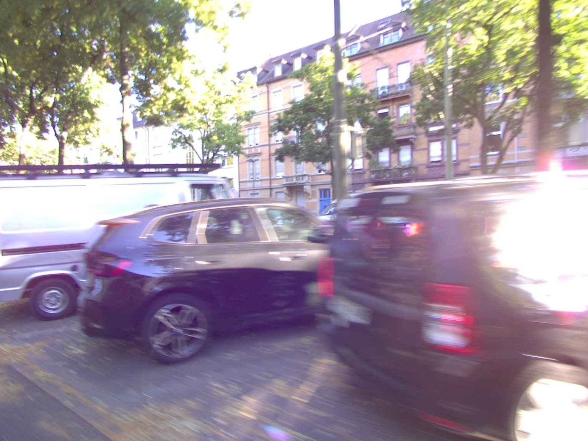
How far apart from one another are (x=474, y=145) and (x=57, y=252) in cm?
3184

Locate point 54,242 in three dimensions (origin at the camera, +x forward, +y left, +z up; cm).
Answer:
(539, 351, -31)

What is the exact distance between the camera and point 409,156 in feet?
112

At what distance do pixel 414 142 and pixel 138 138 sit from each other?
40.1 m

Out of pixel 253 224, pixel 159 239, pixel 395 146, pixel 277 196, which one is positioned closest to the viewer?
pixel 159 239

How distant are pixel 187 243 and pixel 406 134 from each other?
32.8 meters

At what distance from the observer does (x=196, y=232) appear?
12.9ft

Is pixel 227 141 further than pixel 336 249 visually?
Yes

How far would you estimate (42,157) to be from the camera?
4299cm

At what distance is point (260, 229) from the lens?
4.31 m

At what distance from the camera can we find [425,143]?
109 ft

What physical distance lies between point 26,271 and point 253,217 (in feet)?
11.7

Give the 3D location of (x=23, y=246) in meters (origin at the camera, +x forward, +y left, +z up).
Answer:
(5.22, 3.86, -0.36)

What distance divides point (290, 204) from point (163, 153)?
51477 millimetres

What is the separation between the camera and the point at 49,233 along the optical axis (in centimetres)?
539

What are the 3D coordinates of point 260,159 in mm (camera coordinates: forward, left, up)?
(42715, 3721, 6692)

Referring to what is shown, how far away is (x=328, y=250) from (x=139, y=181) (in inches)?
157

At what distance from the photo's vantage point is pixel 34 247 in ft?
17.3

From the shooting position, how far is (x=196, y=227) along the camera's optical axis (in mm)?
3916

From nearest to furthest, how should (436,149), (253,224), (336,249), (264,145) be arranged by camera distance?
(336,249) → (253,224) → (436,149) → (264,145)

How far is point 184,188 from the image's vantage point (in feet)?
20.6

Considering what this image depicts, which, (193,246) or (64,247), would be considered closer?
(193,246)

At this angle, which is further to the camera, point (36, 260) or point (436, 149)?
point (436, 149)
